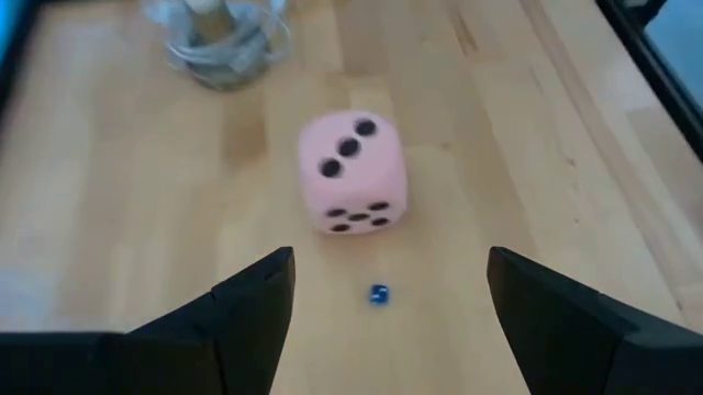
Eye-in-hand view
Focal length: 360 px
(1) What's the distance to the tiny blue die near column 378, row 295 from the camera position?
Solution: 301 millimetres
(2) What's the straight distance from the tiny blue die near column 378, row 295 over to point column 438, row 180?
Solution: 130 millimetres
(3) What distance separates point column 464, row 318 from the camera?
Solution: 296 millimetres
